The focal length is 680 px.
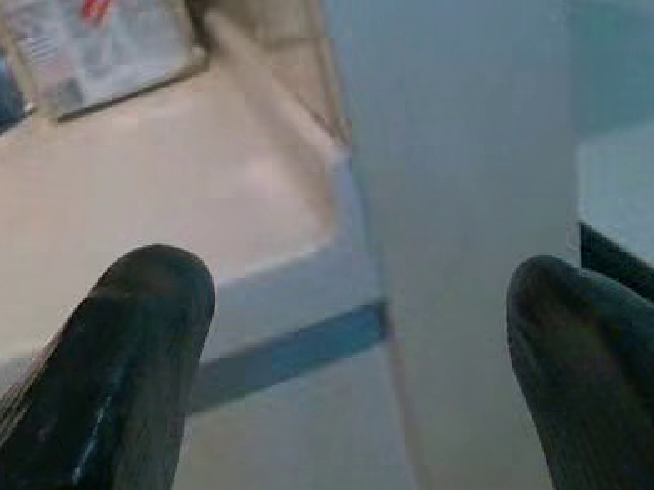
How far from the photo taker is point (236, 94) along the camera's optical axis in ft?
1.54

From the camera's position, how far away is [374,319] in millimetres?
290

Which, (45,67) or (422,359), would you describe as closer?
(422,359)

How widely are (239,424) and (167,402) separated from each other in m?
0.23

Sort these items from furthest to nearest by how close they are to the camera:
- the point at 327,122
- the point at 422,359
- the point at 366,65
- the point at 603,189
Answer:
1. the point at 603,189
2. the point at 422,359
3. the point at 327,122
4. the point at 366,65

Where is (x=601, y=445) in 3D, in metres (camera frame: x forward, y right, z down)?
(0.076, 0.030, 0.022)

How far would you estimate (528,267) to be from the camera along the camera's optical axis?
9.9 cm

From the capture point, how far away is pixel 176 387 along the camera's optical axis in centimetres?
8.7

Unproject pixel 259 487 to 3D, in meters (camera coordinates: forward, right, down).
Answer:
(0.325, -0.032, 0.116)

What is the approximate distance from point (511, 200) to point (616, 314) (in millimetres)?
187

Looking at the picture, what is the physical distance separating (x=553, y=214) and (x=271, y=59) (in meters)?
0.17

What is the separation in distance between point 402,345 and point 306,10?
14.3 centimetres

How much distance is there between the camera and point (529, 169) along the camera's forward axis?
253mm

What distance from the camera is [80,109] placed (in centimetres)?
52.9

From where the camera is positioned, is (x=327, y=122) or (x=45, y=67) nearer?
(x=327, y=122)

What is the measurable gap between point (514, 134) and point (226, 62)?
1.093ft

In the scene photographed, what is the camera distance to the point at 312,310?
0.27 meters

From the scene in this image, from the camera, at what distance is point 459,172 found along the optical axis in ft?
0.81

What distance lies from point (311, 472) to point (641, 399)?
0.28 meters

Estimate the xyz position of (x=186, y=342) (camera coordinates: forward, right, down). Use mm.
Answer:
(93, -19, 13)

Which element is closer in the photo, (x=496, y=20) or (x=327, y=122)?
(x=496, y=20)

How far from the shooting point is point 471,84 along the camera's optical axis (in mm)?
230

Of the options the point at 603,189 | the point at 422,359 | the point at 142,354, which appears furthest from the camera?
the point at 603,189
